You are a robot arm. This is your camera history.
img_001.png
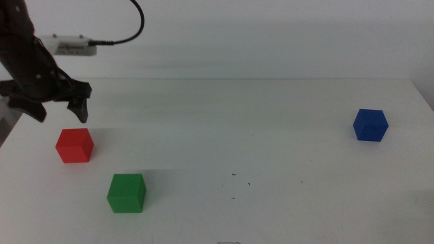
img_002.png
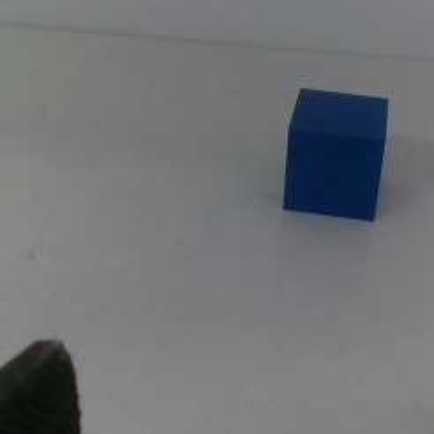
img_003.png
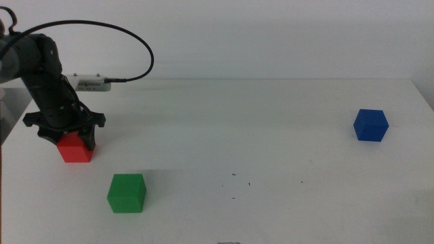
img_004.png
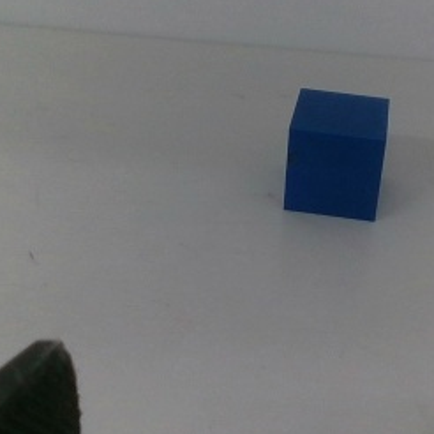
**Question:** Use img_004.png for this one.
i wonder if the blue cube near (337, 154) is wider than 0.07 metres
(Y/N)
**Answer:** N

